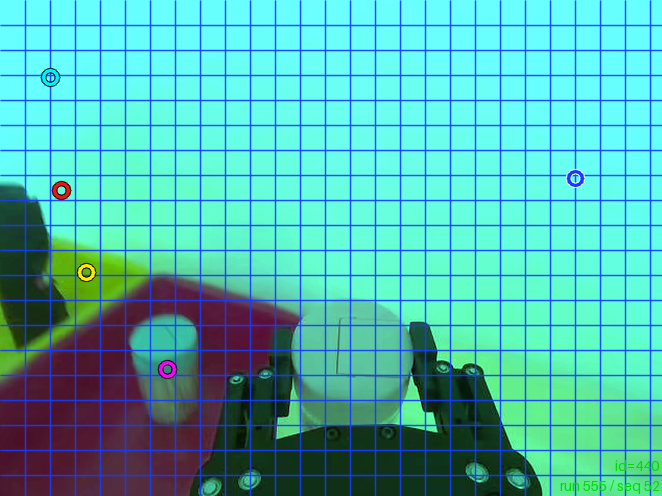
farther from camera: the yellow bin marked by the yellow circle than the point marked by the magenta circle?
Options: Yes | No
Yes
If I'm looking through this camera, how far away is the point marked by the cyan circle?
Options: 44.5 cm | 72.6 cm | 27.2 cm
44.5 cm
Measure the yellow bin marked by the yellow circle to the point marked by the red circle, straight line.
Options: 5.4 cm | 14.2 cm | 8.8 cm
14.2 cm
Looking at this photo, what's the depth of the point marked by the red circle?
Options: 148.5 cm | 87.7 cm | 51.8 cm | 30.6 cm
51.8 cm
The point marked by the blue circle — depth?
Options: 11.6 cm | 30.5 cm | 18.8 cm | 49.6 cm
30.5 cm
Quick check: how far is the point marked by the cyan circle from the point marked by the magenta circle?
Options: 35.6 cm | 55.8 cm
35.6 cm
